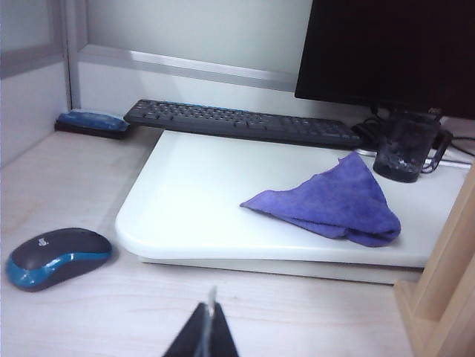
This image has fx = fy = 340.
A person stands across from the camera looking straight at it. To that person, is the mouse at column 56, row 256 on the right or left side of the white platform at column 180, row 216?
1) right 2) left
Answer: 1)
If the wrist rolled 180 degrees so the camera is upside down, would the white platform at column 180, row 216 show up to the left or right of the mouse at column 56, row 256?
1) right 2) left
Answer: 2)
